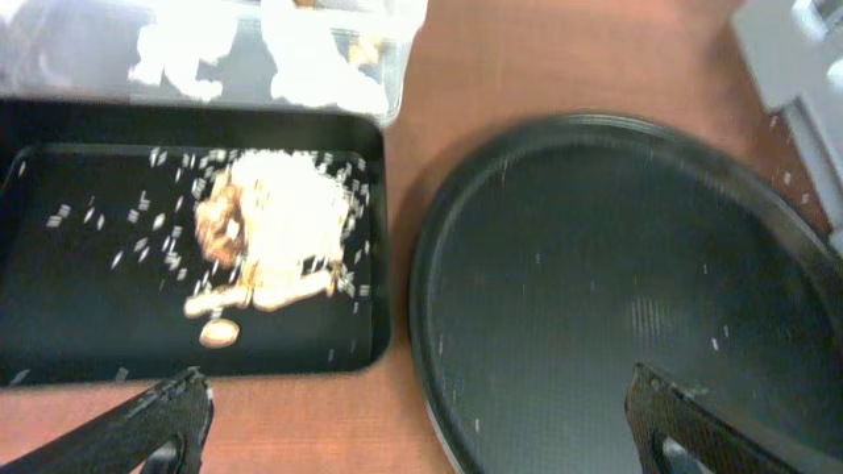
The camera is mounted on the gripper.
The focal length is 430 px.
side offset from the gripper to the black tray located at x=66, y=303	Left: 0.220 m
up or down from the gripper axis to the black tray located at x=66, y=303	Down
